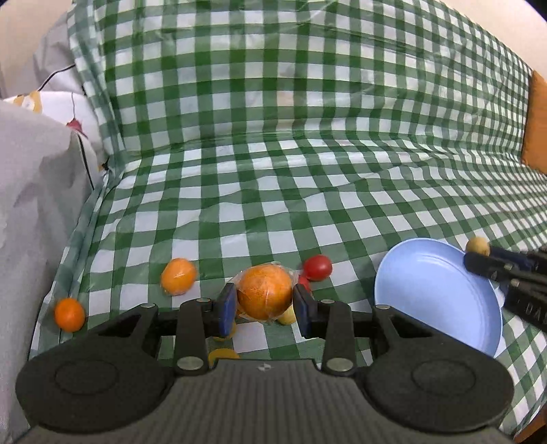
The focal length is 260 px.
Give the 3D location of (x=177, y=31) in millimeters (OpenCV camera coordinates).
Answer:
(-161, -352, 334)

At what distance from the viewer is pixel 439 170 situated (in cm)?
46.3

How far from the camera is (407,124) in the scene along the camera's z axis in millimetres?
529

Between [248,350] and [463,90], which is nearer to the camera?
[248,350]

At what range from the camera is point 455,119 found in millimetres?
520

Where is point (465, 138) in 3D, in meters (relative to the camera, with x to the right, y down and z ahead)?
(0.592, -0.268, 0.553)

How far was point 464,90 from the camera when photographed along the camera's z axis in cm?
47.2

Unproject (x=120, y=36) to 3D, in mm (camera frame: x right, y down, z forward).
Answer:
(-268, -351, 306)

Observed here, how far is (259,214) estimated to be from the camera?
13.97 inches

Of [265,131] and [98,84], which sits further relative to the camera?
[265,131]

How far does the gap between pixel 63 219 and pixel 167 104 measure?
276mm

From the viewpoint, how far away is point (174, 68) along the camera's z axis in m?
0.370

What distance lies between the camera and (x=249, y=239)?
32.5 cm

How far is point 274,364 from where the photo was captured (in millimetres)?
61

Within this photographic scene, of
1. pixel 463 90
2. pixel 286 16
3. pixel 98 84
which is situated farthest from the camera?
pixel 463 90

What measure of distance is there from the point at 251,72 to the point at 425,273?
44.2 centimetres

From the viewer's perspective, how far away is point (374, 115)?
505 millimetres

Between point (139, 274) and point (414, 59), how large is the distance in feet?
2.276

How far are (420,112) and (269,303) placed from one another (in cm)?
63.0

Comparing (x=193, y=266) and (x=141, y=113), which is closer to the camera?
(x=193, y=266)

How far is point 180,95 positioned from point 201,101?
42mm

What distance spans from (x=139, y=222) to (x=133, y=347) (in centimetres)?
30.4

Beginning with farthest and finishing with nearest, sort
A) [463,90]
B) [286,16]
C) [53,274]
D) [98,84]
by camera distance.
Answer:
[463,90] → [286,16] → [98,84] → [53,274]
